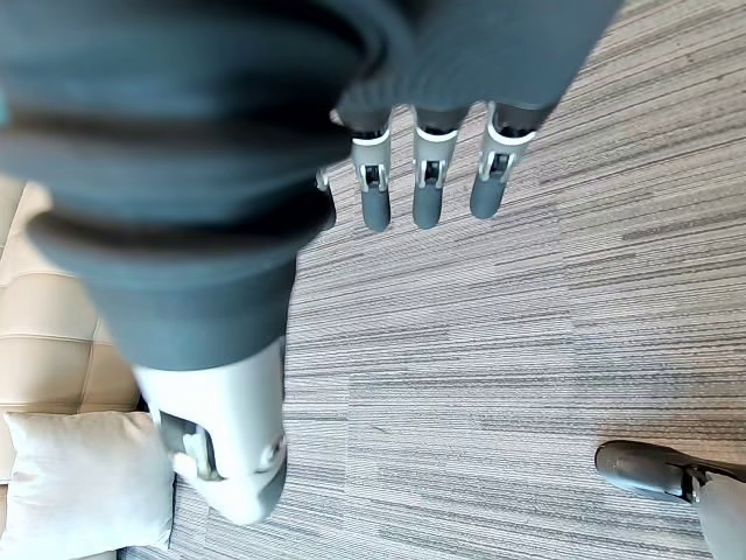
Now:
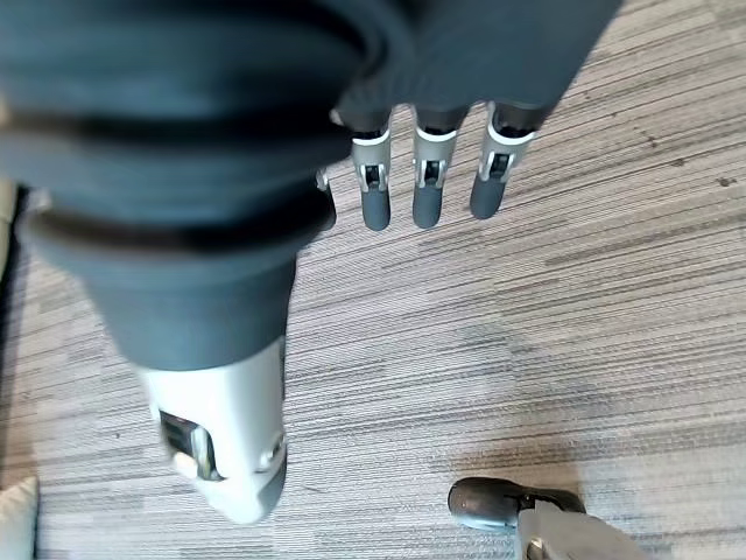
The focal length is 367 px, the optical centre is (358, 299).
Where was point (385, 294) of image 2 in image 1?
[455, 265]
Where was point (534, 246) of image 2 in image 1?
[612, 220]
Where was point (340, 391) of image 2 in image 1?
[408, 349]
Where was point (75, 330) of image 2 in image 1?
hidden
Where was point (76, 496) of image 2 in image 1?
hidden
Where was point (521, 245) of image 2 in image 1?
[598, 219]
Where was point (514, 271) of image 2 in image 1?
[587, 245]
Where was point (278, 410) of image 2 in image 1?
on the gripper
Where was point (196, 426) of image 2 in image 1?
on the gripper
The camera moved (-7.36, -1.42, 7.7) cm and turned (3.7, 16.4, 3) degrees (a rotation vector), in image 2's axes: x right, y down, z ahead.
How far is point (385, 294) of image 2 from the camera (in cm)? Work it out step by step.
In image 1: (455, 265)
Lens distortion: small
Corrected for the turn = (455, 265) rotated by (-3.7, -16.4, -3) degrees = (346, 288)
Parallax in x = 346 - 385 = -39 px
Pixels from centre = 346 - 358 = -12 px
Depth = (focal length * move right - pixels from centre * move ahead) / parallax = (367 * (-7.36) - (-12) * 7.7) / (-39) = (-2701.12 - (-92.4)) / (-39) = -2608.72 / (-39) = 66.9 cm
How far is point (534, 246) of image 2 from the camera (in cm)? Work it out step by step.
In image 1: (612, 220)
Lens distortion: small
Corrected for the turn = (612, 220) rotated by (-3.7, -16.4, -3) degrees = (474, 245)
Parallax in x = 474 - 534 = -60 px
Pixels from centre = 474 - 358 = 116 px
Depth = (focal length * move right - pixels from centre * move ahead) / parallax = (367 * (-7.36) - 116 * 7.7) / (-60) = (-2701.12 - 893.2) / (-60) = -3594.32 / (-60) = 59.9 cm
